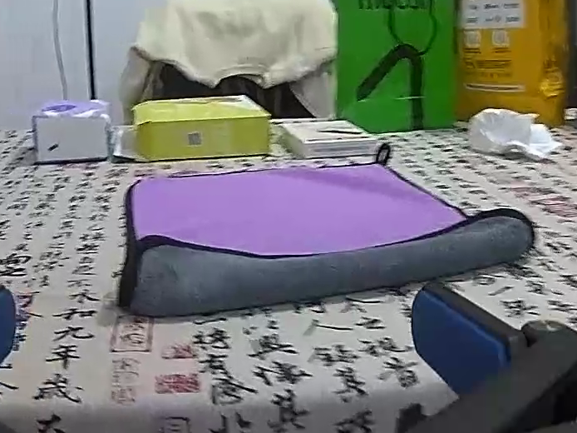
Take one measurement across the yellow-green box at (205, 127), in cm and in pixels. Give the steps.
Real size ≈ 16.9 cm
Opposite edges: (134, 130), (270, 125)
Apparent size = √((270 - 134)² + (130 - 125)²) = 136 px
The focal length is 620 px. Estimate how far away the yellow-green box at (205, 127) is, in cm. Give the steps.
Depth = focal length · real size / apparent size = 620 · 16.9 / 136 = 77.0 cm
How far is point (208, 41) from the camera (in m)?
1.710
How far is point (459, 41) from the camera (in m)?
0.923
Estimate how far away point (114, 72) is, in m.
2.193
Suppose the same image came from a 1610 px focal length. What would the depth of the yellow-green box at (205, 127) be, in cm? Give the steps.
Depth = focal length · real size / apparent size = 1610 · 16.9 / 136 = 200.1 cm
